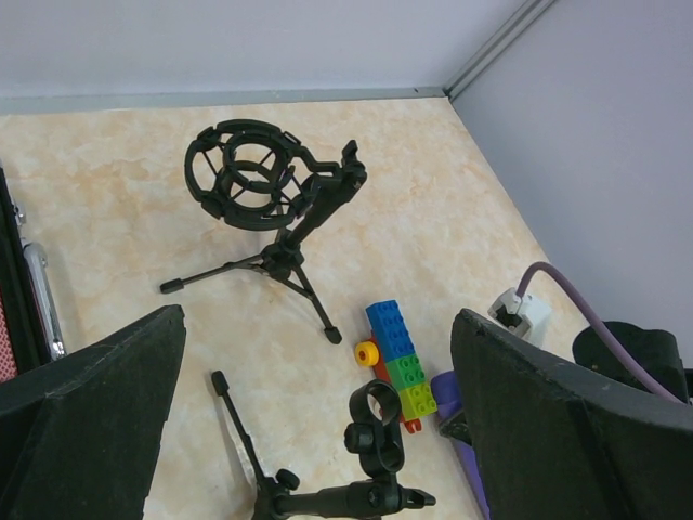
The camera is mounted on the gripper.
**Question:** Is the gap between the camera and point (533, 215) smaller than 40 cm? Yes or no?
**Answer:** no

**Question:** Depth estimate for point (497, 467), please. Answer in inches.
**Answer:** 4.4 in from the camera.

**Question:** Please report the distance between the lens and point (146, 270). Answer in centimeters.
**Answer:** Around 44.5 cm.

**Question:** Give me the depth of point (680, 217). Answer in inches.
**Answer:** 30.0 in.

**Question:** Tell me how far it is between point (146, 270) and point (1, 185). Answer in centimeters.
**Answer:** Around 14.0 cm, point to point.

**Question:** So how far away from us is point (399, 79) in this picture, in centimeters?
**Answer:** Somewhere near 85.4 cm.

